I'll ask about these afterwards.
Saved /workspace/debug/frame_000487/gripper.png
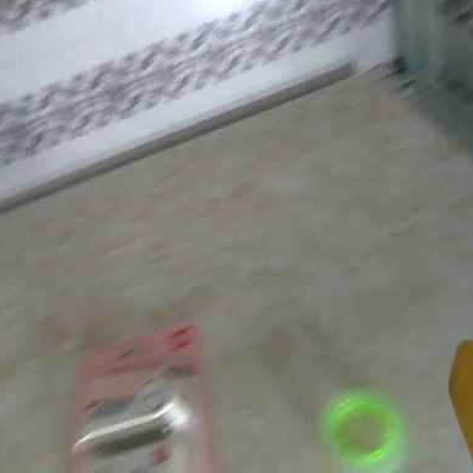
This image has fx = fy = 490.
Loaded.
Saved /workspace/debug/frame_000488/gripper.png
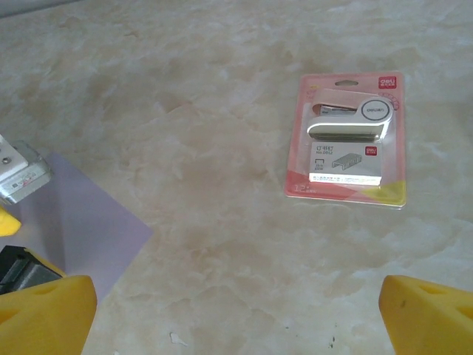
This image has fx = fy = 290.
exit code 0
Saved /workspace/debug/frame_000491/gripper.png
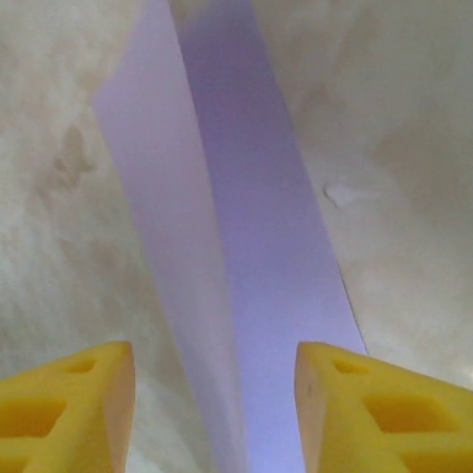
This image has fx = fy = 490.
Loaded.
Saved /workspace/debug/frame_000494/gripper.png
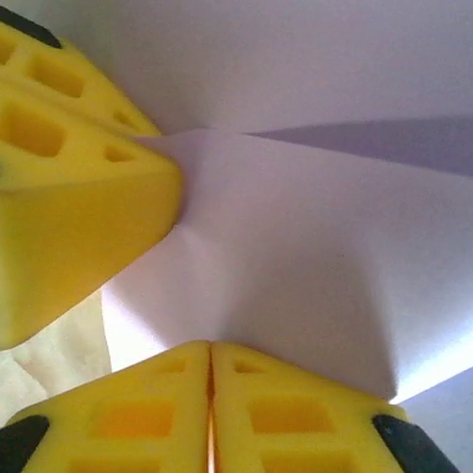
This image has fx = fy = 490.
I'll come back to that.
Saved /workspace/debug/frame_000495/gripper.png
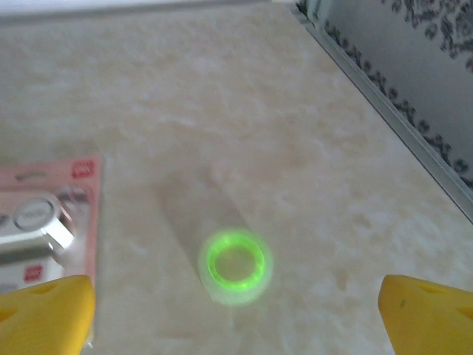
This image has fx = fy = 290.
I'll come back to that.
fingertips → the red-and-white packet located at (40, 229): 5.3 in
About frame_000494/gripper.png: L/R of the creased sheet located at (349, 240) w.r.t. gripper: right
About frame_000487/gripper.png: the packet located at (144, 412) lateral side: left
